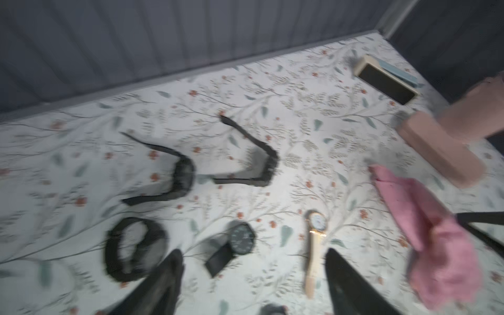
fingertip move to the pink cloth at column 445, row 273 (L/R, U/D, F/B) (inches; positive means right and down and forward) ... 11, 7, 4
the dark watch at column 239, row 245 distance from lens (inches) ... 10
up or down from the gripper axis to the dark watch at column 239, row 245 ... down
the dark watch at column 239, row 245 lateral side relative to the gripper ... left
